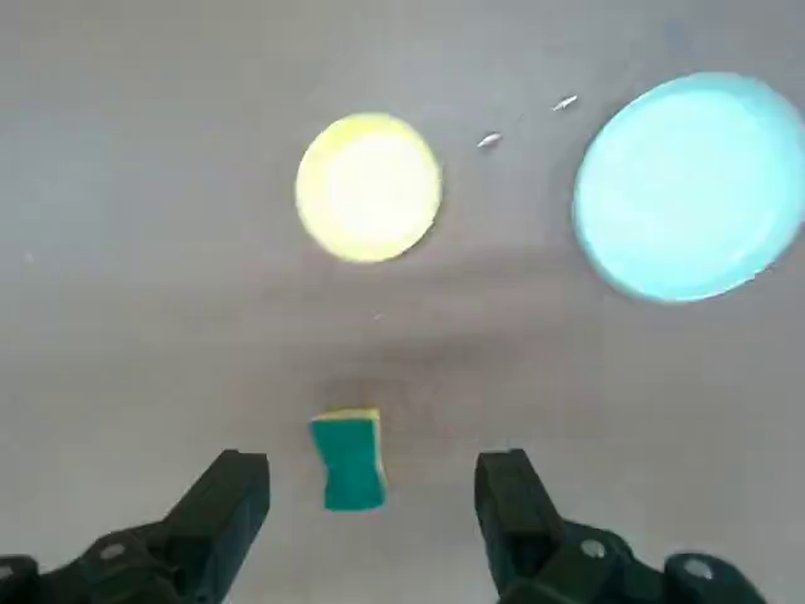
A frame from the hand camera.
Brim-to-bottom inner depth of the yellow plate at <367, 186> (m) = 0.04
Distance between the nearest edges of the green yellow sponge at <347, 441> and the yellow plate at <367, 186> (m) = 0.16
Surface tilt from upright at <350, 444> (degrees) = 88
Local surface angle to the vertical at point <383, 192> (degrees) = 88
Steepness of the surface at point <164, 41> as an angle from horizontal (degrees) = 0
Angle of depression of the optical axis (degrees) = 75
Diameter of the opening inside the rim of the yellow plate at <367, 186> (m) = 0.11
